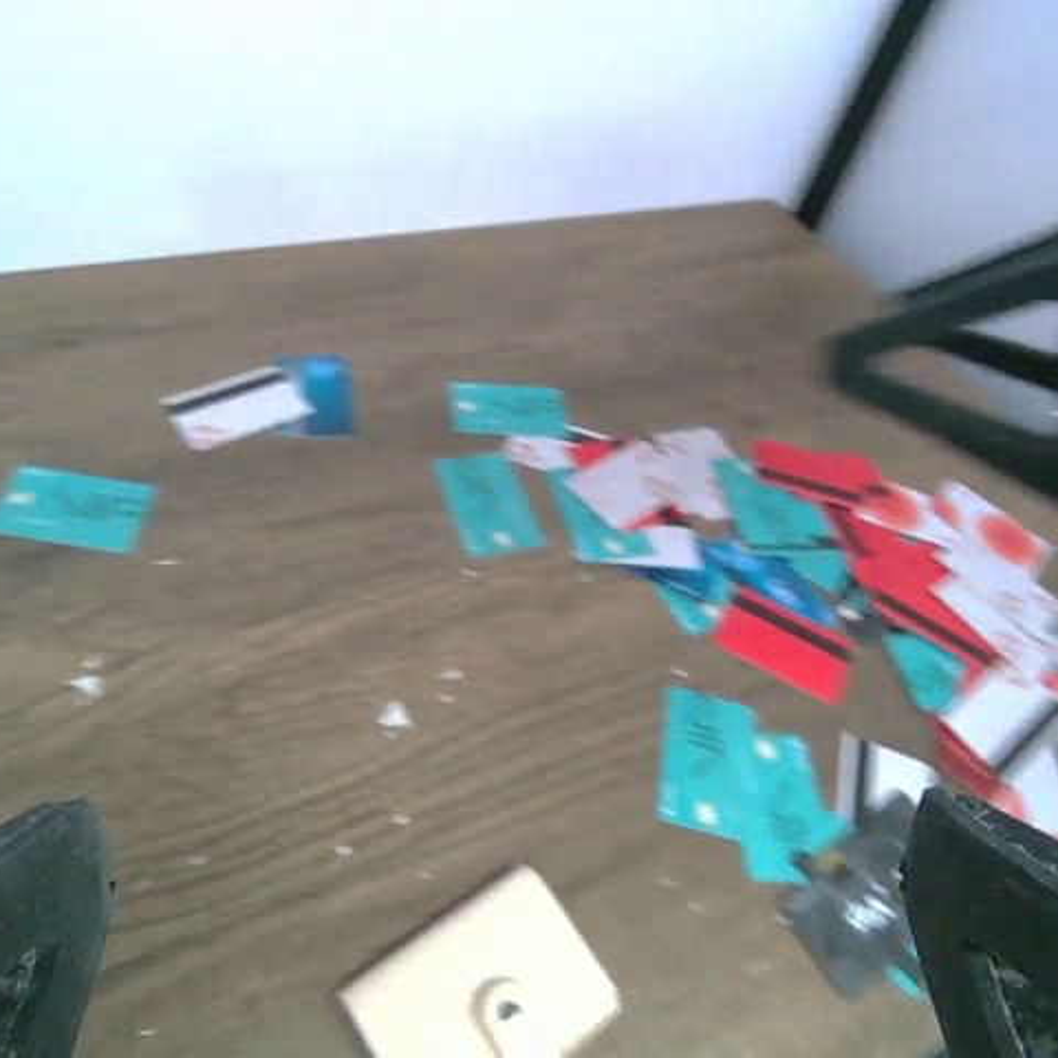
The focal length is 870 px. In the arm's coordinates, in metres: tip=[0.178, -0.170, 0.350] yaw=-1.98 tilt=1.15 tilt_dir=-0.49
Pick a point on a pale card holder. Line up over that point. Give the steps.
Pale card holder: pixel (501, 979)
Going straight down, the gripper lands: below the picture
Gap right in the picture ≈ 0.054 m
Gap up in the picture ≈ 0.066 m
Picture right, in the arm's axes = (cos(yaw), sin(yaw)) = (cos(-1.98), sin(-1.98)) = (-0.398, -0.917)
Picture up, in the arm's axes = (-sin(yaw), cos(yaw)) = (0.917, -0.398)
Move = gap right × picture right + gap up × picture up = 0.054 × (-0.398, -0.917) + 0.066 × (0.917, -0.398) = (0.039, -0.076) m
Goal = tip + move = (0.178, -0.170) + (0.039, -0.076) = (0.217, -0.246) m
Length of the move = √(0.039² + (-0.076)²) = 0.085 m
Already lined up (within 0.02 m)? 0.085 ≥ 0.02, so no
